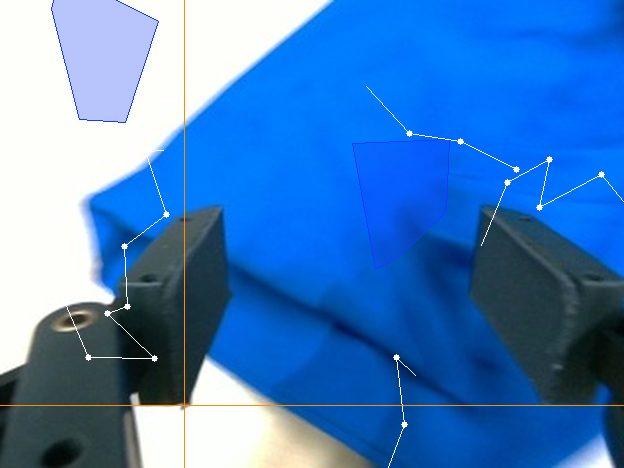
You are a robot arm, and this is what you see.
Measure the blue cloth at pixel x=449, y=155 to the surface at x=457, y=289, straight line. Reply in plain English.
The estimated distance from the surface at x=457, y=289 to the blue cloth at pixel x=449, y=155 is 2.4 inches.
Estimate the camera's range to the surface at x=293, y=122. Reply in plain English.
The depth of the surface at x=293, y=122 is 7.2 inches.
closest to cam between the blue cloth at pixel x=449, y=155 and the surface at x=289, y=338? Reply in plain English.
Between the surface at x=289, y=338 and the blue cloth at pixel x=449, y=155, the nearer to the camera turns out to be the surface at x=289, y=338.
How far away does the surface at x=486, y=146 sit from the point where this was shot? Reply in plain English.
Relative to the camera, the surface at x=486, y=146 sits at a depth of 6.6 inches.
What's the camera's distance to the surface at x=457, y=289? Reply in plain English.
Looking through the camera, the surface at x=457, y=289 is about 5.3 inches away.
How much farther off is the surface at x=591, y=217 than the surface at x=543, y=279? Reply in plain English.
The surface at x=591, y=217 sits deeper in the scene than the surface at x=543, y=279, by 2.7 inches.
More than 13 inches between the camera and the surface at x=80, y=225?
No.
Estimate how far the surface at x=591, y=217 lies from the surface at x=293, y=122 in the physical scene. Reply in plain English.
The surface at x=591, y=217 lies at a distance from the surface at x=293, y=122 of about 4.7 inches.
